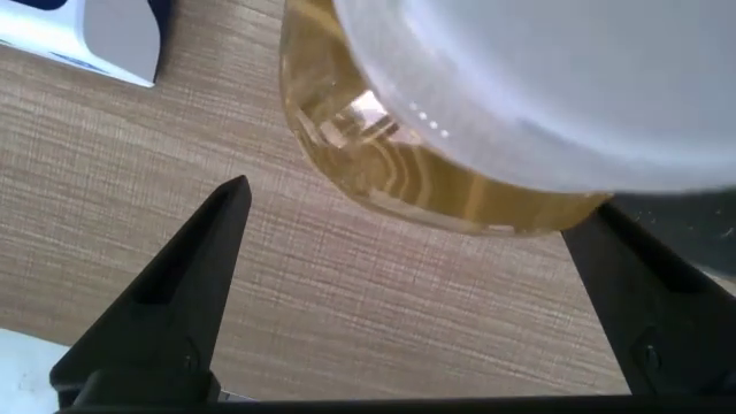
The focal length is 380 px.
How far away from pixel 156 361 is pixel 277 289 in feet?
0.438

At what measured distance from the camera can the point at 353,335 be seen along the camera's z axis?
20.4 cm

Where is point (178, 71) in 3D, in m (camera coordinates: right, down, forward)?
(-0.094, -0.066, 0.186)

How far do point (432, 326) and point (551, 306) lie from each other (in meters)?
0.065

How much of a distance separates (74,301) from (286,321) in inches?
4.50

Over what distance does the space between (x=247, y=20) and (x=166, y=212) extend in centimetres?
10.5

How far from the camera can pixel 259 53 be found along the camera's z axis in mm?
185

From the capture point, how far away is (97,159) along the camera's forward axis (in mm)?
191

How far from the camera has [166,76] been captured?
7.34 inches

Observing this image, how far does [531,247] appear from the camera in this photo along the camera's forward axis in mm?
198

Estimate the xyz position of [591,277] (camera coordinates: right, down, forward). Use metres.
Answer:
(0.062, 0.021, 0.104)

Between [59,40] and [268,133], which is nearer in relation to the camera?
[59,40]

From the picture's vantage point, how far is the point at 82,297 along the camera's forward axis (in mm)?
200

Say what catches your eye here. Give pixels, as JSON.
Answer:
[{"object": "bottle", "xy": [437, 173]}]

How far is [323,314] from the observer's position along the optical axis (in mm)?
202

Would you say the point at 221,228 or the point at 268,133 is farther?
the point at 268,133

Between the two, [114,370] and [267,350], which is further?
[267,350]

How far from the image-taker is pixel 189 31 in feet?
0.605
